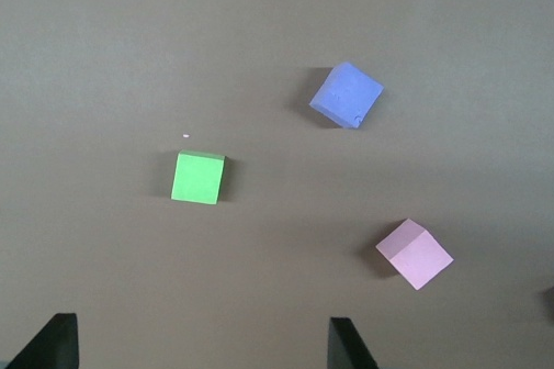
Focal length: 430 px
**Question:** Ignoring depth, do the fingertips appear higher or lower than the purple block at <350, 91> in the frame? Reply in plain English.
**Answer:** In the frame, the fingertips appear lower than the purple block at <350, 91>.

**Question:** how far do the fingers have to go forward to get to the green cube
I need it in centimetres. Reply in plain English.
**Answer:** I'd say 38.8 centimetres.

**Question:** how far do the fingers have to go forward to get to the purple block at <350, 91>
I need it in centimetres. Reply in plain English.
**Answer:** I'd say 37.7 centimetres.

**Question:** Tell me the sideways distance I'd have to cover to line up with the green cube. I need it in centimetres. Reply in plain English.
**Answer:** It's 3.1 centimetres to the left.

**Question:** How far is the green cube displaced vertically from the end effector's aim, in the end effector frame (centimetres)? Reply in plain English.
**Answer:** Should be 3.8 centimetres up.

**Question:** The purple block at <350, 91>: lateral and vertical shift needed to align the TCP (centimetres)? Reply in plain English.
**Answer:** Move 15.9 centimetres to the right and 13.7 centimetres up.

